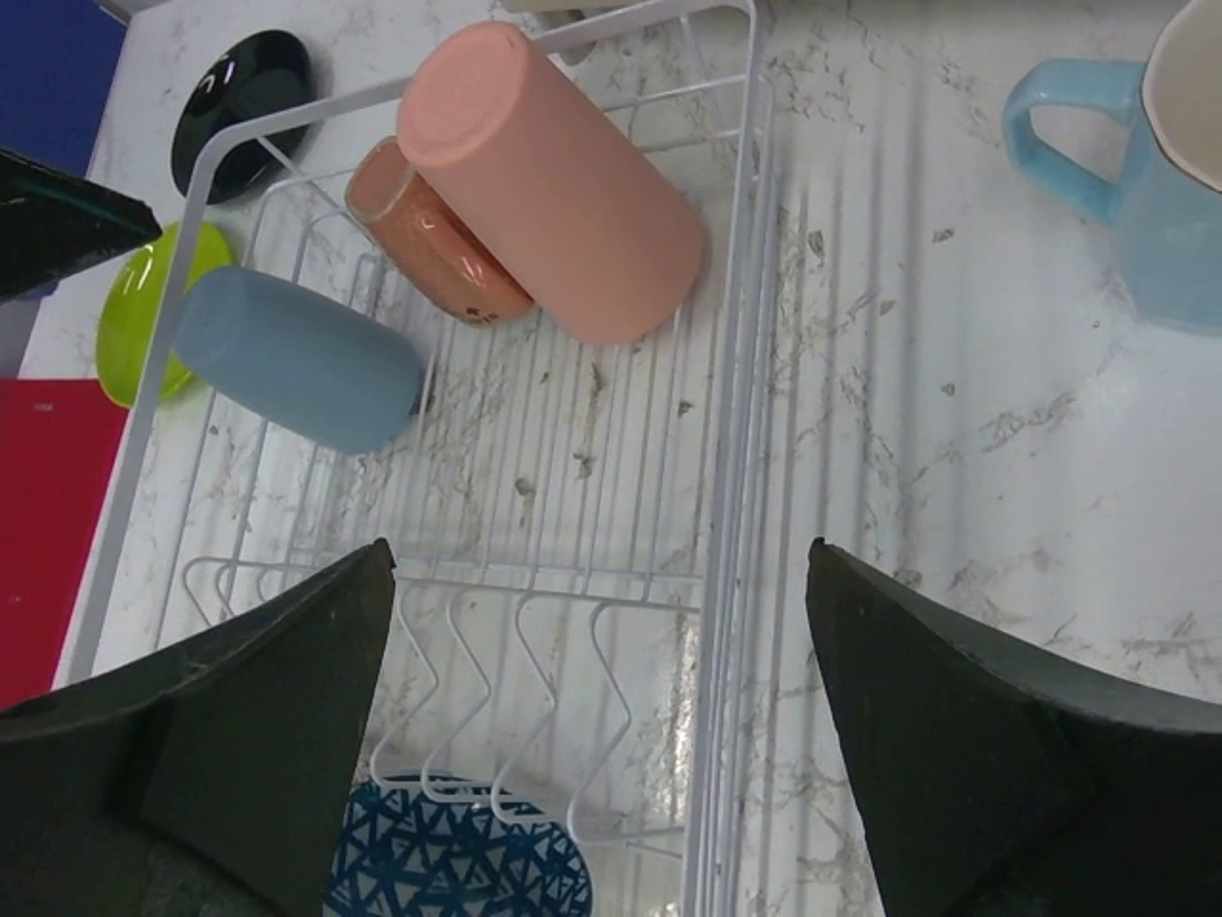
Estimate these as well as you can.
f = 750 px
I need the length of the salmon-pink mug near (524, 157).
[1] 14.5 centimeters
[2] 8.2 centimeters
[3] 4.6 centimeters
1
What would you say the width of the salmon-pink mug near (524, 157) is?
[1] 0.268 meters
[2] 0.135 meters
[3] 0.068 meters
3
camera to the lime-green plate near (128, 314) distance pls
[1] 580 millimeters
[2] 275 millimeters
1
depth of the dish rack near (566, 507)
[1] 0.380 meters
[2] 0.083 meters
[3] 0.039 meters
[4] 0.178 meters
1
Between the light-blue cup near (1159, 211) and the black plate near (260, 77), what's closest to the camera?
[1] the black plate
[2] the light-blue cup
2
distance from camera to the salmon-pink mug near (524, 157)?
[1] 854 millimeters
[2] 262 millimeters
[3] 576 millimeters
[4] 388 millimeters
2
